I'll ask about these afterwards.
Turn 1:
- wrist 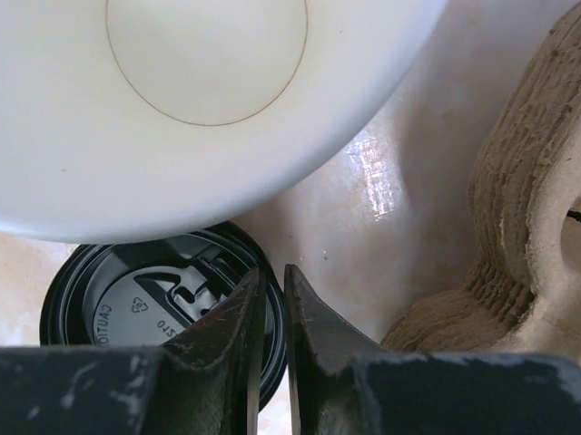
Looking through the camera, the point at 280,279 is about 18.8 cm away.
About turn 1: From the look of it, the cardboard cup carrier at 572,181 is 9.8 cm from the camera.
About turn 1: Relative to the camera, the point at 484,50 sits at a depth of 16.4 cm.
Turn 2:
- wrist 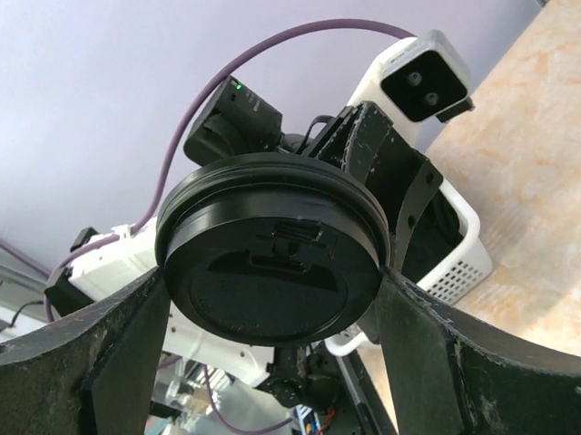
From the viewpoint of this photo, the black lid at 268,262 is 13.1 cm away.
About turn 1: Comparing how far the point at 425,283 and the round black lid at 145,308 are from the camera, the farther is the point at 425,283.
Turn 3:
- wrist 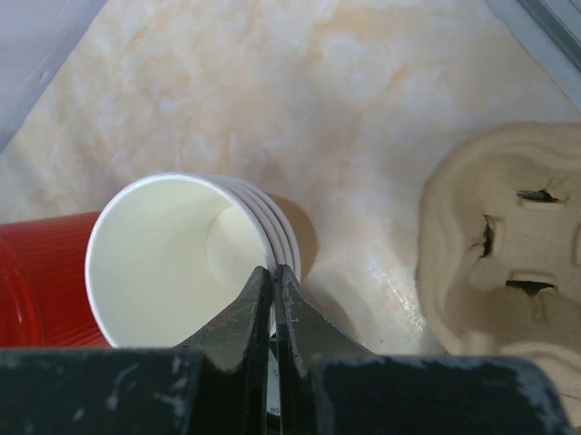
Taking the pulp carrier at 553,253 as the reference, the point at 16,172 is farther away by 19.8 cm.
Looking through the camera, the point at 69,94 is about 34.7 cm away.
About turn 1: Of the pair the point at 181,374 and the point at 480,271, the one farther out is the point at 480,271.
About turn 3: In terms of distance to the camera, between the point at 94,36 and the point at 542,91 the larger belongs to the point at 94,36.
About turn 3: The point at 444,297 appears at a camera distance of 17.4 cm.
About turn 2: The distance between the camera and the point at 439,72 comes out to 23.4 cm.
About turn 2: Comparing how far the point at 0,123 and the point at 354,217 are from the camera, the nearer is the point at 354,217.
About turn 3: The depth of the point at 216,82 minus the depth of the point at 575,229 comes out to 10.5 cm.
